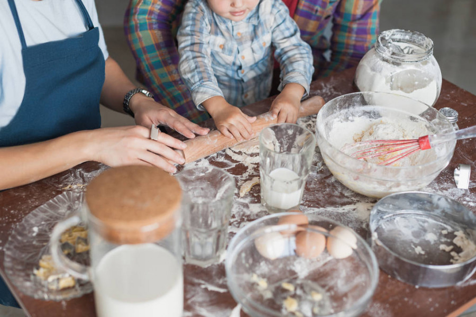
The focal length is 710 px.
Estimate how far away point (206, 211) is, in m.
1.064
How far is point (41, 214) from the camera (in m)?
1.128
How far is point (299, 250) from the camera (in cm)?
106.5
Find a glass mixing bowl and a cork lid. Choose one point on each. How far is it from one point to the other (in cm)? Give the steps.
Glass mixing bowl: pixel (358, 124), depth ≈ 133.0 cm
Cork lid: pixel (134, 204), depth ≈ 91.4 cm
Offset in the image plane ≈ 37.7 cm
Depth offset = 133.0 − 91.4 = 41.6 cm
Distance = √(offset in the image plane² + depth offset²) = √(37.7² + 41.6²) = 56.1 cm
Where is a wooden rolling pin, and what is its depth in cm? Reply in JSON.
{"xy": [225, 142], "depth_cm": 129.5}
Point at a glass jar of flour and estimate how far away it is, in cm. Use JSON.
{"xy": [401, 66], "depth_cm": 135.1}
